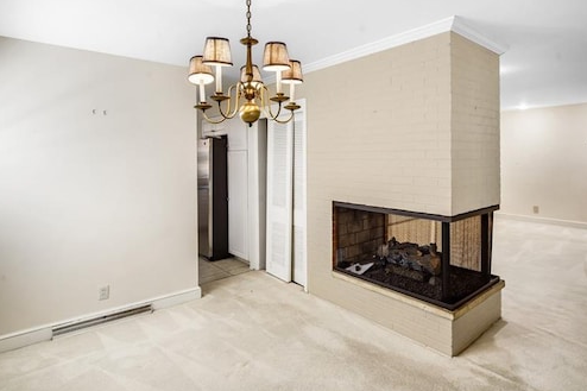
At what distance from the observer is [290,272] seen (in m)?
4.35

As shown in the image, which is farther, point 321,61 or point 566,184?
point 566,184

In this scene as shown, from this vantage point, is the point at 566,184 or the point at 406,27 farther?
the point at 566,184

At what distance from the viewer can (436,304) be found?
2699 mm

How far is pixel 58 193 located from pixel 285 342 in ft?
7.69

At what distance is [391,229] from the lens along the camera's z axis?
3465 millimetres

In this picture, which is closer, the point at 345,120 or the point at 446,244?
the point at 446,244

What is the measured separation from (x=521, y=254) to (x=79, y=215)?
5.70 metres

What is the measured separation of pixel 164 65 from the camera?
3.65 metres

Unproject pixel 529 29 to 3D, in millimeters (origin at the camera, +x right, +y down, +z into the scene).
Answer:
(1915, -1347, 2663)

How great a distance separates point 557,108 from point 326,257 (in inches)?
247

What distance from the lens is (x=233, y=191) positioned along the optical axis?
538 cm

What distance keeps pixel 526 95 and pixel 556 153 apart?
1.93 metres

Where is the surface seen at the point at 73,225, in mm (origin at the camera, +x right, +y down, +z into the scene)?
(-1952, 254, 3320)

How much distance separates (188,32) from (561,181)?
7.46m

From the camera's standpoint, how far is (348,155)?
3.38 meters

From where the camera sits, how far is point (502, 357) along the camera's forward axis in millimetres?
2654

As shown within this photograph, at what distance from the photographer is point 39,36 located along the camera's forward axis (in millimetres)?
2922

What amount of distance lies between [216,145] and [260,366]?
341cm

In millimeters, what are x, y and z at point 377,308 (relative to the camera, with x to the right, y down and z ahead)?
(763, 1007, 3209)

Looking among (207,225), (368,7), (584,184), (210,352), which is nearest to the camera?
(368,7)

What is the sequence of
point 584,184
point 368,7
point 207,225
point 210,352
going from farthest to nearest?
point 584,184 → point 207,225 → point 210,352 → point 368,7

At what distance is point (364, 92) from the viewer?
3.17 meters
